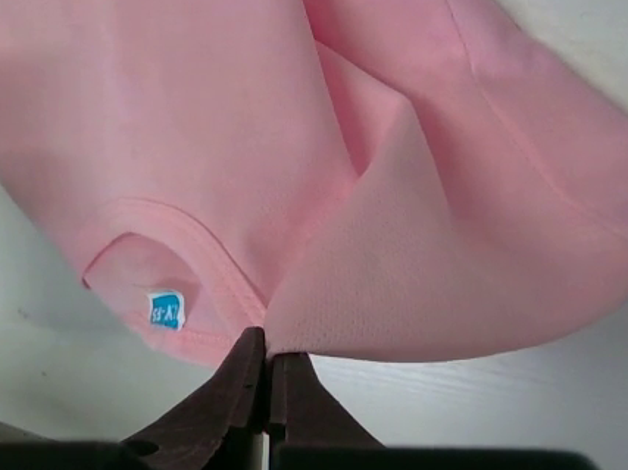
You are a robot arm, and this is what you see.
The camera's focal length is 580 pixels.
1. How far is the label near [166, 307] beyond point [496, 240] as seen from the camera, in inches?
1.5in
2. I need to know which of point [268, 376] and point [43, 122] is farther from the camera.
Point [43, 122]
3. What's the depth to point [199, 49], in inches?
8.6in
